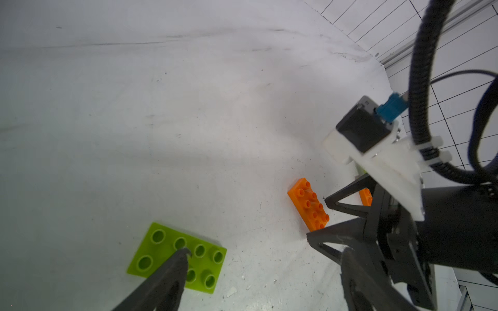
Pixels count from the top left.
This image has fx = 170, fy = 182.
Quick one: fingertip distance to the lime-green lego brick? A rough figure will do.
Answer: 8 centimetres.
